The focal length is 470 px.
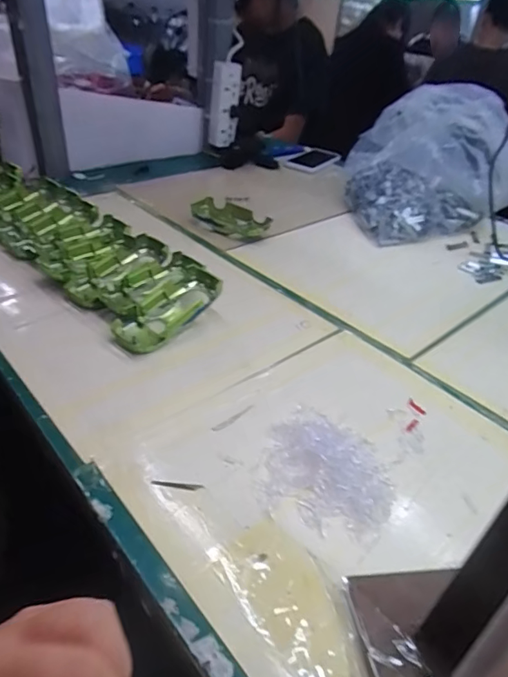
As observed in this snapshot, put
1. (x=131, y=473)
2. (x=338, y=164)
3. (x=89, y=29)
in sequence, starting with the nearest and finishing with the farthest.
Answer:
(x=131, y=473)
(x=338, y=164)
(x=89, y=29)

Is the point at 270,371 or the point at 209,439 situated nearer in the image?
the point at 209,439

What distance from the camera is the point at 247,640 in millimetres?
284

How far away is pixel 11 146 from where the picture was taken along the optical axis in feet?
3.213

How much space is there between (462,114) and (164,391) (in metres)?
0.691

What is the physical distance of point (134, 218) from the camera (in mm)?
765

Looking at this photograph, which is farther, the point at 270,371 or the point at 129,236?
the point at 129,236

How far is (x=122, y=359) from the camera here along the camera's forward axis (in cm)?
47.8

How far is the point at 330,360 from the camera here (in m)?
0.508

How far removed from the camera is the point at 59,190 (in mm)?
721

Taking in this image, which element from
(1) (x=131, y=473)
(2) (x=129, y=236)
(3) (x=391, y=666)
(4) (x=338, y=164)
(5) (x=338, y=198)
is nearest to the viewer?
(3) (x=391, y=666)

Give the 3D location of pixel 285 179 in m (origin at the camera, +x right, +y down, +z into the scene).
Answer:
(0.066, -0.336, 0.994)

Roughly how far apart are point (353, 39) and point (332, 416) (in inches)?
85.32

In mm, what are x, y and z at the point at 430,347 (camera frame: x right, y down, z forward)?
(204, 11, 543)

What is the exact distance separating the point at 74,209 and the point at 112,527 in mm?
504

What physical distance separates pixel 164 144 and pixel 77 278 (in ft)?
2.408

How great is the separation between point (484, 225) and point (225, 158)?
0.554m

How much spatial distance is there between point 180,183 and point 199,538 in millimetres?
759

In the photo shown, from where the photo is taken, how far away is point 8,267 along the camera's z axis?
605 millimetres

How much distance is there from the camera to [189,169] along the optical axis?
1.003m

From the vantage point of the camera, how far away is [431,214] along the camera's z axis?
810 mm

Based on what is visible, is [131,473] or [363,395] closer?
[131,473]

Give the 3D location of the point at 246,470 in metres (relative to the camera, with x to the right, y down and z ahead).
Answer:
(-0.006, 0.107, 0.384)
